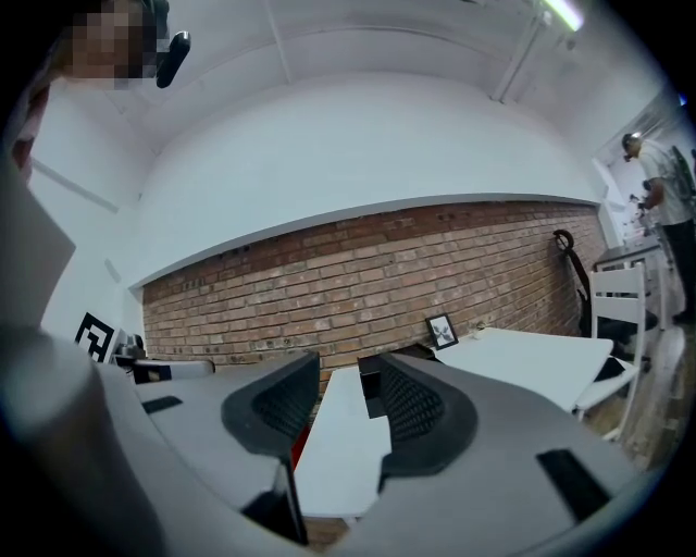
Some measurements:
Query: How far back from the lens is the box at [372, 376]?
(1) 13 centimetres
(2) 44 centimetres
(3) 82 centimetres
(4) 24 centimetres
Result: 2
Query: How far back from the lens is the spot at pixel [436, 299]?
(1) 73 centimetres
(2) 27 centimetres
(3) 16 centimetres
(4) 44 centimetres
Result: 1
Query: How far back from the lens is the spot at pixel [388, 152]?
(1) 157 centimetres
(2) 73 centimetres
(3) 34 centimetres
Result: 2
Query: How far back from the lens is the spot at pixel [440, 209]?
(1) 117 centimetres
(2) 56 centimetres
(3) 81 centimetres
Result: 3
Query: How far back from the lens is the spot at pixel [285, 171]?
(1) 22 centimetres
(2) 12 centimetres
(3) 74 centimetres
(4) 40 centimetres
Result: 3
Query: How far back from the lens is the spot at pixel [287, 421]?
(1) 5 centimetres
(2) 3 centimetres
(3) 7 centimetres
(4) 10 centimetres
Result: 3
